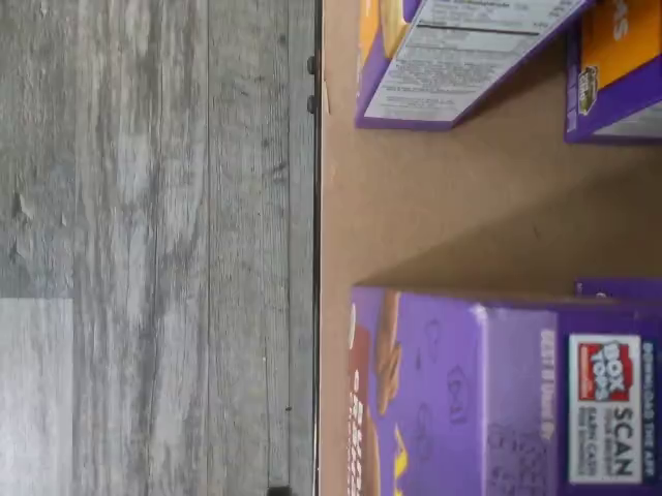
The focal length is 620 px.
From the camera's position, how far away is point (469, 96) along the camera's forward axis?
24.9cm

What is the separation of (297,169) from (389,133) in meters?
0.082

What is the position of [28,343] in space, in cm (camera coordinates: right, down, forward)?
(-17.6, 4.8, 35.6)

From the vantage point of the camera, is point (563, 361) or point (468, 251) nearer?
point (563, 361)

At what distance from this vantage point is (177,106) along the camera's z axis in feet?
1.201

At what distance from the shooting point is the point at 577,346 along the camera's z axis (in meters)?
0.106

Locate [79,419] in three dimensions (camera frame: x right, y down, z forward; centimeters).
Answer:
(-14.8, 9.1, 35.7)

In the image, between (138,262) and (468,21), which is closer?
(468,21)

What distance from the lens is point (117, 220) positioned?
36.1cm

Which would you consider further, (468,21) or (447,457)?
(468,21)

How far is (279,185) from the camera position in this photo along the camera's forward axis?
1.218 feet

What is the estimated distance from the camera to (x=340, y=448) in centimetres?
29.8

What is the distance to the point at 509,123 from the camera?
1.024 feet

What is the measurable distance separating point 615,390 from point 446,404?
32 mm

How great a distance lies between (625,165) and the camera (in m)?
0.316

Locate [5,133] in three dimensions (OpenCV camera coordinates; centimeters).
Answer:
(-19.0, -7.1, 35.7)

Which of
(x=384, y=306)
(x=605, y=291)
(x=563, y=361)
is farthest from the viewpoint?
(x=605, y=291)

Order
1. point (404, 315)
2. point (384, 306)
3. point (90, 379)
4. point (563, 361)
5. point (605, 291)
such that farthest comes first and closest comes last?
point (90, 379) → point (605, 291) → point (384, 306) → point (404, 315) → point (563, 361)

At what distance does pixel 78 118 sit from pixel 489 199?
0.236 metres

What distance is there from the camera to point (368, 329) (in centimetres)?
22.8

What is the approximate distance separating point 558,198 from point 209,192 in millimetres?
194

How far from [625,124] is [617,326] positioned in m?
0.195

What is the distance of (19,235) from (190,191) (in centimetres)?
9.8
